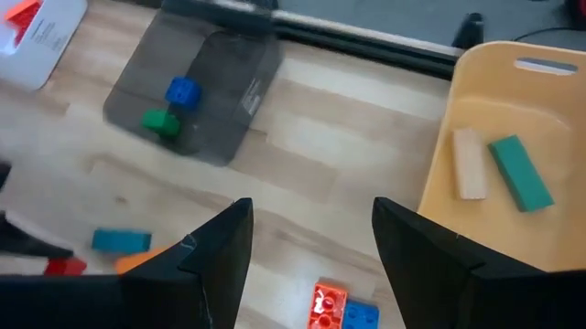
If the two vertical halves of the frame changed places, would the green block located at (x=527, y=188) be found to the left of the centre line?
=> yes
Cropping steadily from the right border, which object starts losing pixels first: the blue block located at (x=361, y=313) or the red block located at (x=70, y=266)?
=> the blue block
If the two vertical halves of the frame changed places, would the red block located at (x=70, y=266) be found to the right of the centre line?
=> yes
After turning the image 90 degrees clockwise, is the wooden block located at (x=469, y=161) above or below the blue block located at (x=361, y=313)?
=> below
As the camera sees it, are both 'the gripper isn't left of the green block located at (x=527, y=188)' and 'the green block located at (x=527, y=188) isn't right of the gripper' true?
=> no
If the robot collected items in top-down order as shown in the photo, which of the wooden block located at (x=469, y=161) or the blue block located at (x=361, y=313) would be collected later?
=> the blue block
